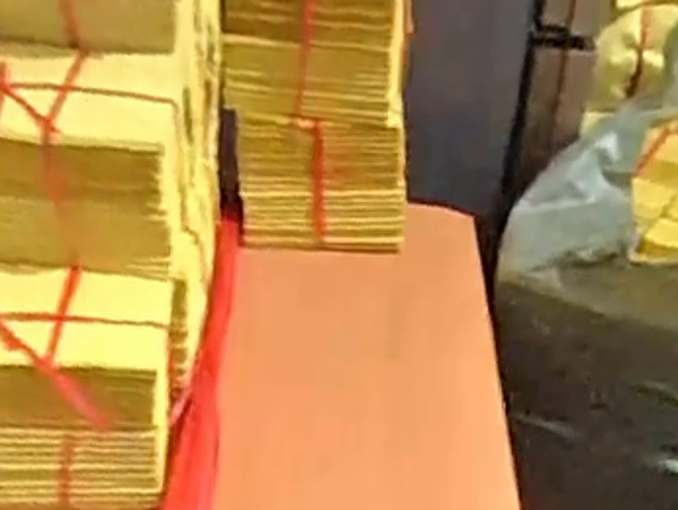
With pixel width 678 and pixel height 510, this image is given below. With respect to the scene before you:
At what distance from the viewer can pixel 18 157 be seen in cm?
80.6

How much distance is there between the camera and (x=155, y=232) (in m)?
0.85

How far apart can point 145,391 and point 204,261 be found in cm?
19.1

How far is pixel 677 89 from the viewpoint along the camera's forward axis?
4.310ft

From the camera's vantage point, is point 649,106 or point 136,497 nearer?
point 136,497

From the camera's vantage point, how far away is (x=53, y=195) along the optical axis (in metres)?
0.83

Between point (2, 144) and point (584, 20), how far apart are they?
789mm

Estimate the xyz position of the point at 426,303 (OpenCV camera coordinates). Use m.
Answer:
(0.093, 0.052, 1.231)

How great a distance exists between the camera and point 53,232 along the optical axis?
84.4 centimetres

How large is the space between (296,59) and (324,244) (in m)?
0.18

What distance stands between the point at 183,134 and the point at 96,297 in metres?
0.15

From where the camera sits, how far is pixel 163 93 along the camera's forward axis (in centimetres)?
84.8

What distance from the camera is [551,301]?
1115mm

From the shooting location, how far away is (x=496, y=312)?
1111mm

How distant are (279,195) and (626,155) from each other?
1.226 ft

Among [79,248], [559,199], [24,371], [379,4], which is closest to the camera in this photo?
[24,371]

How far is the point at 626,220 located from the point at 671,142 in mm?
144

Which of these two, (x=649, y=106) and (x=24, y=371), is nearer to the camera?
(x=24, y=371)

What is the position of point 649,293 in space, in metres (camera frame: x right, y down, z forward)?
(0.278, 0.035, 1.043)

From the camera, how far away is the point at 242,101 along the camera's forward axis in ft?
3.59

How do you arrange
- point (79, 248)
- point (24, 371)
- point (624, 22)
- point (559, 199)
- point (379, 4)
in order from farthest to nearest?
point (624, 22)
point (559, 199)
point (379, 4)
point (79, 248)
point (24, 371)

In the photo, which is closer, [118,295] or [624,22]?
[118,295]

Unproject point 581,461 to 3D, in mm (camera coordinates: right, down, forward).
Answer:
(244, 209, 1160)
